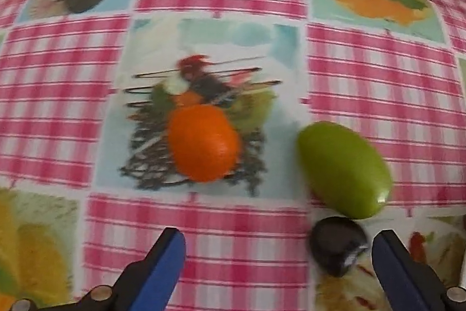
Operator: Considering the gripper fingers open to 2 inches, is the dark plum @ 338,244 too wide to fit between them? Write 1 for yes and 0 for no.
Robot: 0
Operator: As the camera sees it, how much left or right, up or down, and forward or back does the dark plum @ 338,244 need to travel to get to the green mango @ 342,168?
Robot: right by 0.1 inches, up by 1.4 inches and forward by 0.1 inches
